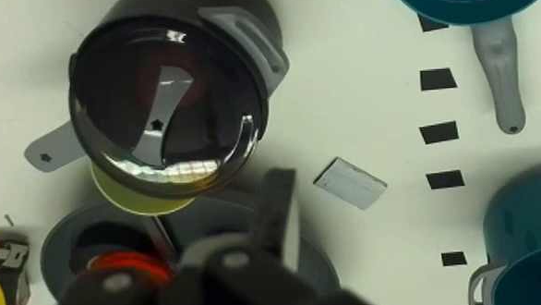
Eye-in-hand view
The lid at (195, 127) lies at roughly 41.5 centimetres from the camera.
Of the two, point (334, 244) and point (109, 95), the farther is point (334, 244).
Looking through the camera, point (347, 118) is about 51.4 centimetres away.
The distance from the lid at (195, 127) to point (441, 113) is 19.4 centimetres.
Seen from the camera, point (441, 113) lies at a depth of 50.0 centimetres.
